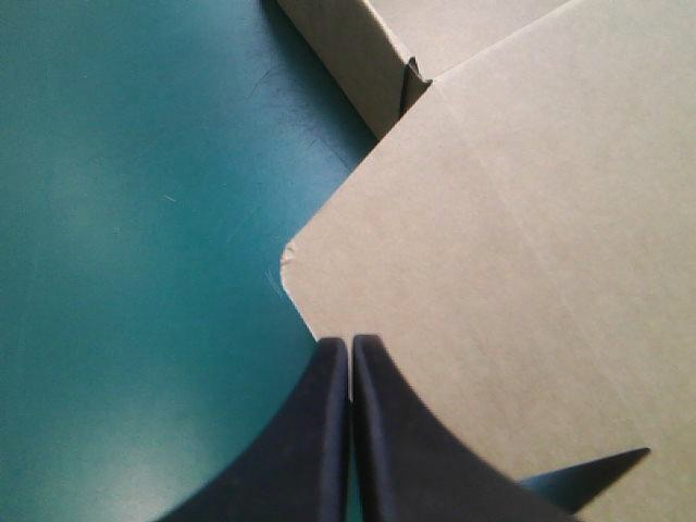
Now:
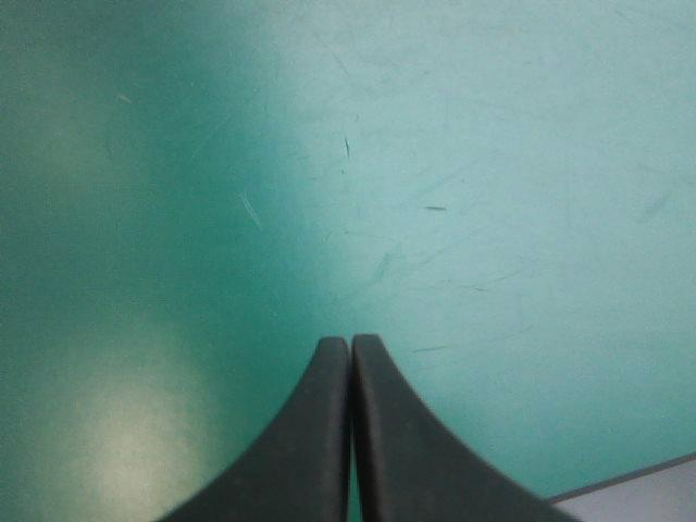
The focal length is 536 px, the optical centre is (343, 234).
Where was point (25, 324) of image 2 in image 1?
[88, 388]
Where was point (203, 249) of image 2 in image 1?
[234, 320]
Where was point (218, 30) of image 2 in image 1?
[244, 142]
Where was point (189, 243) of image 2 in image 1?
[223, 315]
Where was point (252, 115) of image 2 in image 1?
[273, 209]
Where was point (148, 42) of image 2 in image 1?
[188, 153]
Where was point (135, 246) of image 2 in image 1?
[178, 319]
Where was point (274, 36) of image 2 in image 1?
[289, 145]
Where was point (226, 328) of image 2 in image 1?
[254, 386]
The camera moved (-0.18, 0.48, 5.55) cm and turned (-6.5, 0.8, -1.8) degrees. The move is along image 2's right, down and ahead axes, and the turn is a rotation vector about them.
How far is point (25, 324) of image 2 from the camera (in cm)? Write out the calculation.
Same point in image 1: (88, 388)
Lens distortion: small
With the camera's turn undone = (88, 388) rotated by (6.5, -0.8, 1.8) degrees = (82, 317)
Disparity in x = 82 − 25 = 57 px
Pixels from centre = 82 − 343 = -261 px
Depth = (focal length × move right − pixels from centre × move ahead) / disparity = (536 × (-0.18) − (-261) × 5.55) / 57 = (-96.48 − (-1448.55)) / 57 = 1352.07 / 57 = 23.7 cm
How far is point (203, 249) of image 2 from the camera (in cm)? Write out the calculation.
Same point in image 1: (234, 320)
Lens distortion: small
With the camera's turn undone = (234, 320) rotated by (6.5, -0.8, 1.8) degrees = (226, 255)
Disparity in x = 226 − 203 = 23 px
Pixels from centre = 226 − 343 = -117 px
Depth = (focal length × move right − pixels from centre × move ahead) / disparity = (536 × (-0.18) − (-117) × 5.55) / 23 = (-96.48 − (-649.35)) / 23 = 552.87 / 23 = 24.0 cm
